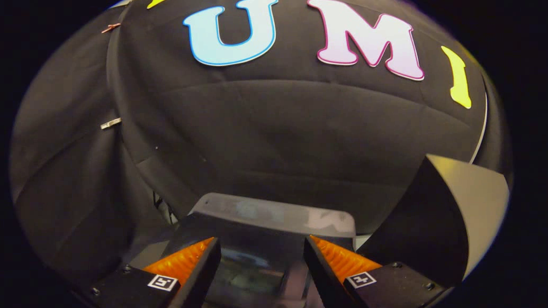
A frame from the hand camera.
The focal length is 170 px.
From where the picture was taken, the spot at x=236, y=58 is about 45 cm away.
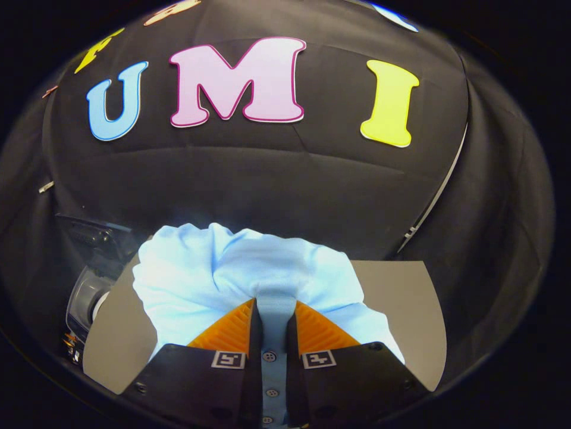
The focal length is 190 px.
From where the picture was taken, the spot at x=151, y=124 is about 41 cm away.
